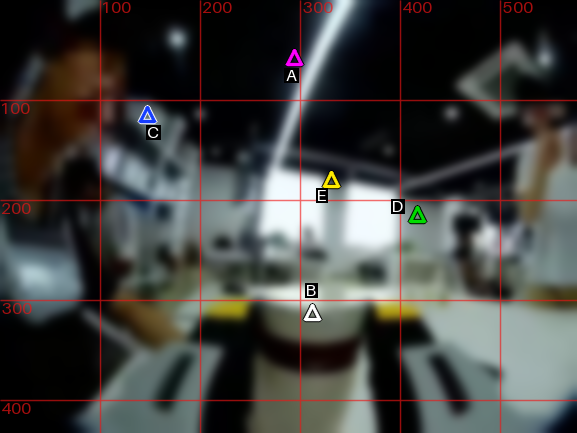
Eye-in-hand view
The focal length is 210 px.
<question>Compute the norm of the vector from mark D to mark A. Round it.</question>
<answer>A string stretched from mark D to mark A would measure 4.9 meters.</answer>
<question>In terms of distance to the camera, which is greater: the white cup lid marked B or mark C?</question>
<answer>As for the white cup lid marked B and mark C, the farther away is mark C.</answer>
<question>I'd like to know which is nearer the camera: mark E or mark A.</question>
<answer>Between mark E and mark A, the one more in the foreground is mark A.</answer>
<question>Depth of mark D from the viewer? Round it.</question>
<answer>The distance from the camera to mark D is 4.8 meters.</answer>
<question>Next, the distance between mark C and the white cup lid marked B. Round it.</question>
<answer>From mark C to the white cup lid marked B it is 2.3 meters.</answer>
